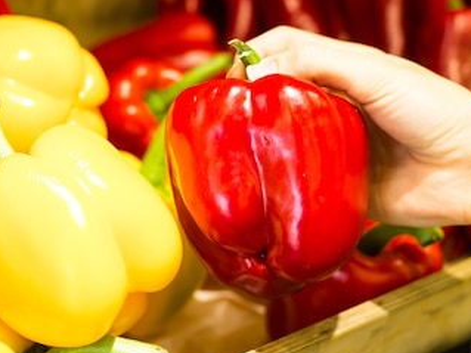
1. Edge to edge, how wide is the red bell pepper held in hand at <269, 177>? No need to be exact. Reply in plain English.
The red bell pepper held in hand at <269, 177> is roughly 9 cm across.
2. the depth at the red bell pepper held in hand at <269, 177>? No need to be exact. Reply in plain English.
Judging by eye, the red bell pepper held in hand at <269, 177> is 77 cm from the camera.
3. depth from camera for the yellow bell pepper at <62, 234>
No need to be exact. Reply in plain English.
The yellow bell pepper at <62, 234> lies at roughly 75 cm from the camera.
